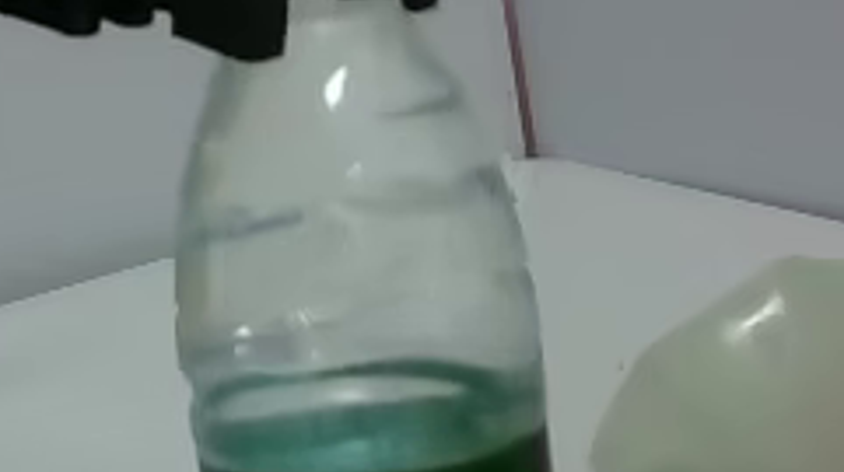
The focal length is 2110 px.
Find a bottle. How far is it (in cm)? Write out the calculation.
Position in the image: (358, 330)
Edges: (197, 438), (545, 400)
Size in the image = sqrt((545 - 197)**2 + (438 - 400)**2) = 350 px
Actual size ~ 5.8 cm
Distance = focal length * actual size / size in the image = 2110 * 5.8 / 350 = 35.0 cm
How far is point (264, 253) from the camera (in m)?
0.346
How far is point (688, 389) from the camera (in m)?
0.511
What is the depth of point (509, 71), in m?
0.955
